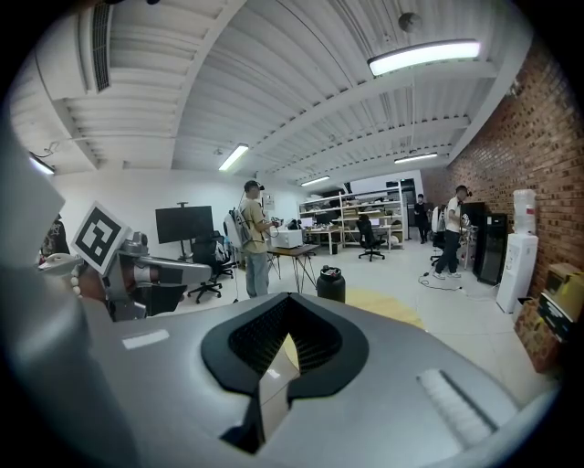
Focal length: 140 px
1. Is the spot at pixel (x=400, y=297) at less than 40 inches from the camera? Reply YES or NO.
NO.
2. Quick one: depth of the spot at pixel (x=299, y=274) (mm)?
About 2801 millimetres.
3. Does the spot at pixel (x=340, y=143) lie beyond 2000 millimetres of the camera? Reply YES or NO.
YES.
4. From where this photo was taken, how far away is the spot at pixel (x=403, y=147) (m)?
About 2.964 metres.
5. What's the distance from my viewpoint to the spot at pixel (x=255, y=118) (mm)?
About 1964 millimetres.
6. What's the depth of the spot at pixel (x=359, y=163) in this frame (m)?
About 4.255 metres.
